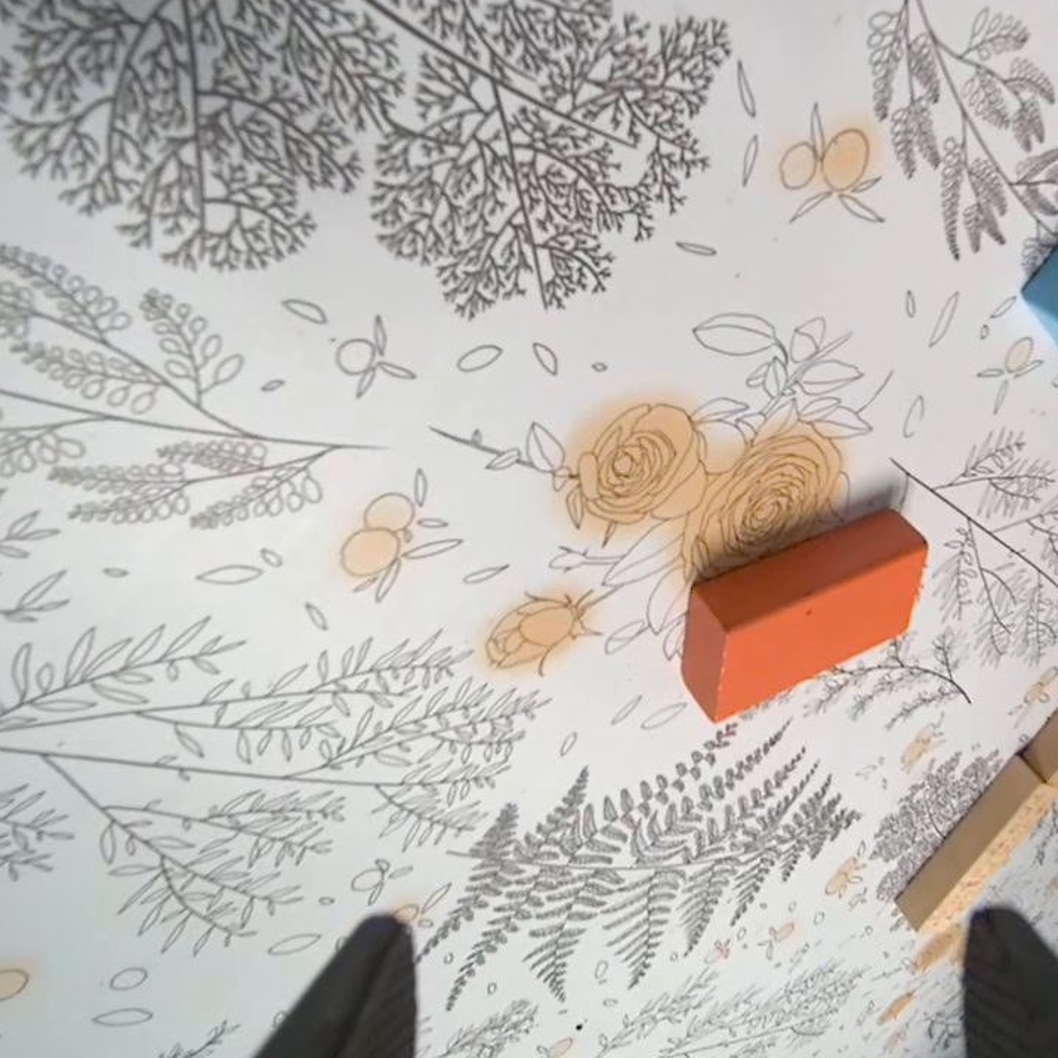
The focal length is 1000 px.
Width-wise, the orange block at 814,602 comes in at 3.1 centimetres.
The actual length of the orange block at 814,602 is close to 6.4 centimetres.
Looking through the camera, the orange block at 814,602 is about 22.5 centimetres away.
